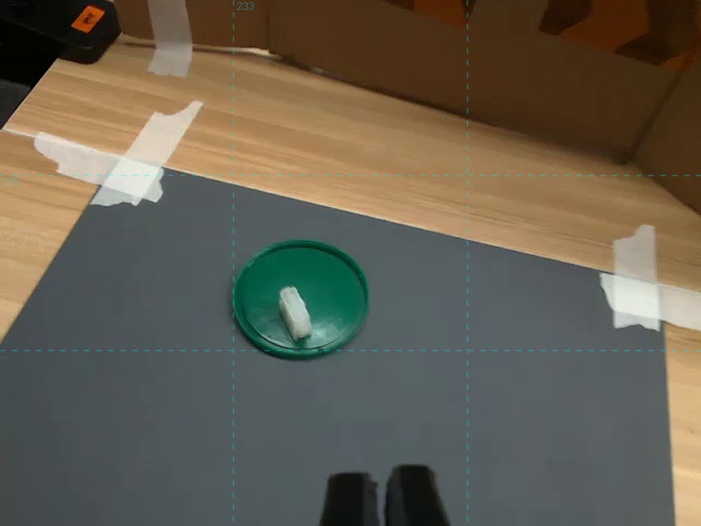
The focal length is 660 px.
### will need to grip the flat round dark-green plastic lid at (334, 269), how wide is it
3.5 inches

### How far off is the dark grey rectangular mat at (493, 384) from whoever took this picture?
16.3 inches

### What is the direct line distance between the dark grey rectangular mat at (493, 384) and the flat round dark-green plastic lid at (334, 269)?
5.0 inches

